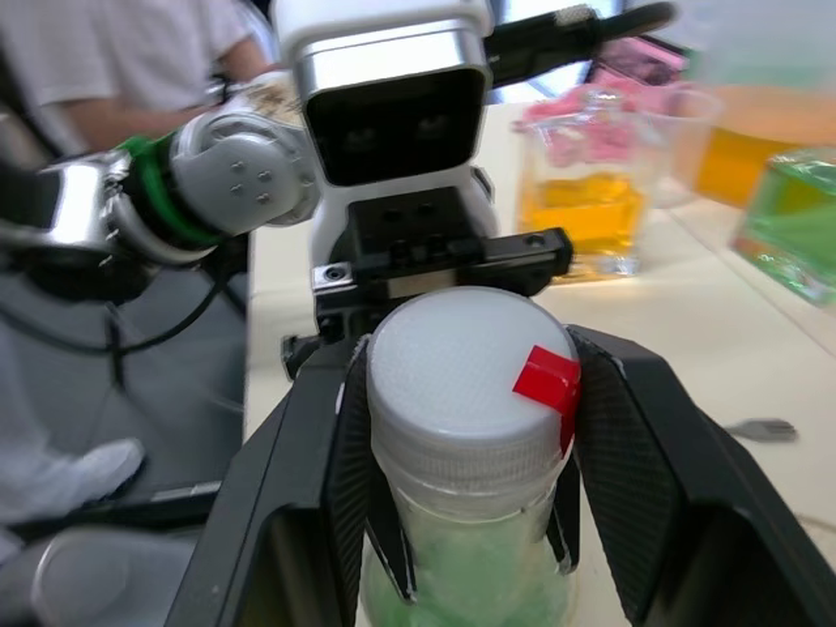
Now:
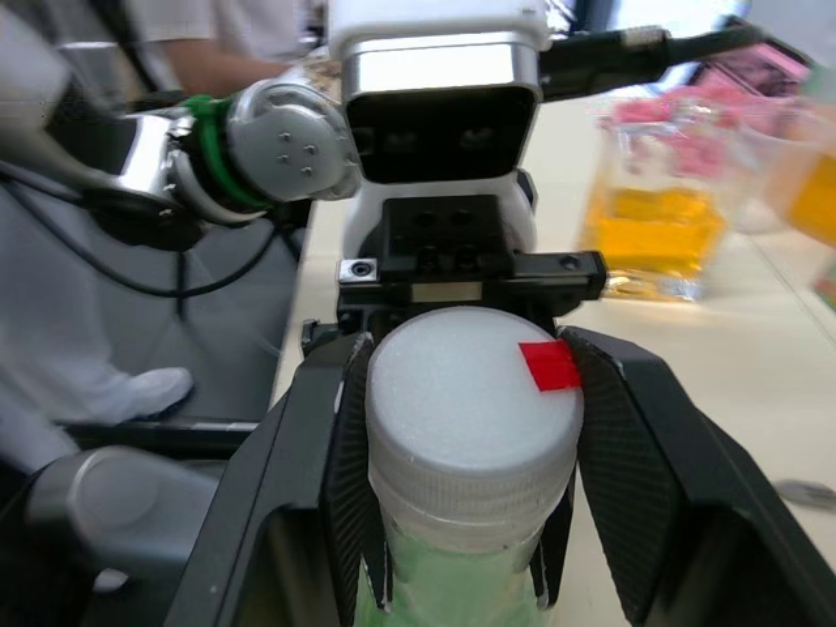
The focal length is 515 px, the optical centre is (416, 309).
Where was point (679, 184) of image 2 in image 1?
[598, 169]
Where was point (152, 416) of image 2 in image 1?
[103, 498]
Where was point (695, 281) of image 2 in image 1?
[628, 256]
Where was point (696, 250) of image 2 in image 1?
[624, 227]
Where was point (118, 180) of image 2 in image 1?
[49, 236]
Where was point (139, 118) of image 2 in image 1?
[61, 169]
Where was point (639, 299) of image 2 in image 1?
[581, 282]
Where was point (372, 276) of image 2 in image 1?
[347, 278]
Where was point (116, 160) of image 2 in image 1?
[43, 214]
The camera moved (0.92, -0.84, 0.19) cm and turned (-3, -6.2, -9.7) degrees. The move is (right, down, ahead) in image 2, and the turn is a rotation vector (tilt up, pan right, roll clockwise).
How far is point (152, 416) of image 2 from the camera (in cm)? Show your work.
Match in image 1: (103, 498)
Lens distortion: small
Corrected for the turn = (103, 498) rotated by (3, 6.2, 9.7) degrees = (156, 411)
Parallax in y = 411 − 416 = -5 px, too small to triangulate
Depth by eye ≈ 108.5 cm
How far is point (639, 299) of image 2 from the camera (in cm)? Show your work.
Match in image 1: (581, 282)
Lens distortion: small
Corrected for the turn = (581, 282) rotated by (3, 6.2, 9.7) degrees = (650, 288)
Parallax in x = 650 − 639 = 11 px
Pixels from centre = 650 − 416 = 234 px
Depth = (focal length × move right − pixels from centre × move ahead) / parallax = (515 × 0.92 − 234 × 0.19) / 11 = (473.8 − 44.46) / 11 = 429.34 / 11 = 39.0 cm
